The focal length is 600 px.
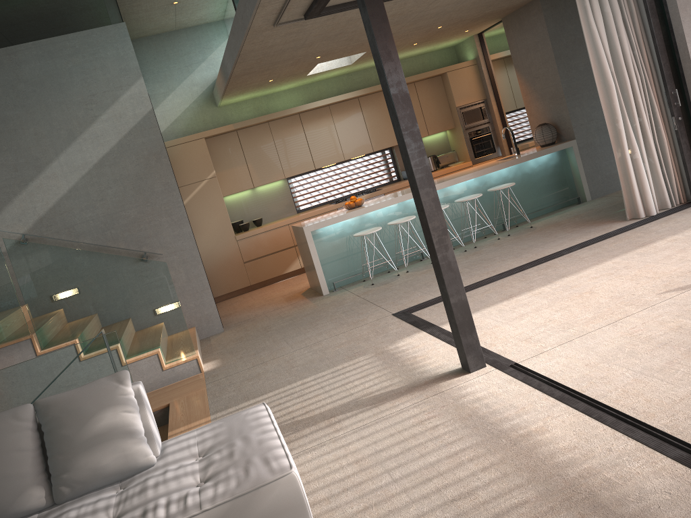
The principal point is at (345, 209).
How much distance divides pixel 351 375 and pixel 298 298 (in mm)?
3331

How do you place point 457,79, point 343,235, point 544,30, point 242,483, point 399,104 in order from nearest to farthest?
point 242,483
point 399,104
point 343,235
point 544,30
point 457,79

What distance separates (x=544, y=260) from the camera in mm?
6080

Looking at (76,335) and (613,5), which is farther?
(613,5)

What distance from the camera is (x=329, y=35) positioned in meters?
6.73

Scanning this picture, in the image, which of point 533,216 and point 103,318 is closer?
point 103,318

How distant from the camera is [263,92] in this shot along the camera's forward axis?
9.60 meters

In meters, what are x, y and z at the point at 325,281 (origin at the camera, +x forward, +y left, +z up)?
(7.49, 0.25, -0.91)

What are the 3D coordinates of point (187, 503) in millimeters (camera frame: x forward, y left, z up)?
(2450, 650, -1211)

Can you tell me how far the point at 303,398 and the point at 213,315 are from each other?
3073 millimetres

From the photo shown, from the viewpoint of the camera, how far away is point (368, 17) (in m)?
3.71

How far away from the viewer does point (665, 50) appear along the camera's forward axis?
21.3 ft

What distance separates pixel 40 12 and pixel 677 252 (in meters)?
6.92

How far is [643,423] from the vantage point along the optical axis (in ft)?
9.16

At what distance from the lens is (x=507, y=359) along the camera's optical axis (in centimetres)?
394

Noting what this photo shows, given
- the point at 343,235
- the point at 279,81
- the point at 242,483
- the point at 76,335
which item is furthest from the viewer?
the point at 279,81

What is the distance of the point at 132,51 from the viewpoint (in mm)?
6869

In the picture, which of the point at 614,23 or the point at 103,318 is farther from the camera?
the point at 614,23

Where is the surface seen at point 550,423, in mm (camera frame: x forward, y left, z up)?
(3018, -1040, -1088)

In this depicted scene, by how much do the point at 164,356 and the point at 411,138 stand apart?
343cm

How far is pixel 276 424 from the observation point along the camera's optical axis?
121 inches

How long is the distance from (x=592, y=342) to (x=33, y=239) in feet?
18.9

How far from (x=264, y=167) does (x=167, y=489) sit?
283 inches
